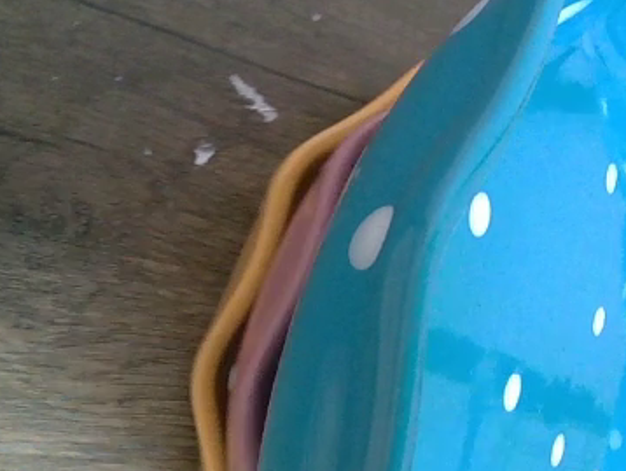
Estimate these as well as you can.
1. Which of the two, the point at x=254, y=186 or the point at x=369, y=410, is further from the camera?
point at x=254, y=186
2. I'd like the distance from the camera to the point at x=551, y=132. (in cm) Number only.
14.9
3. Depth estimate for the point at x=373, y=263, please. (in cm) Number only.
7.3
4. Estimate how far from the lens the point at x=584, y=323 is. (in cm) Number only.
17.3
5. please estimate depth for the point at x=348, y=254
(in cm) Number only.
7.7
6. Please tell me the depth of the point at x=436, y=146 as seen from the camera. (in cm) Number only.
8.0
7. I'm wondering how far the point at x=369, y=410 is from the point at x=348, y=254. (in cm) Number only.
1.8
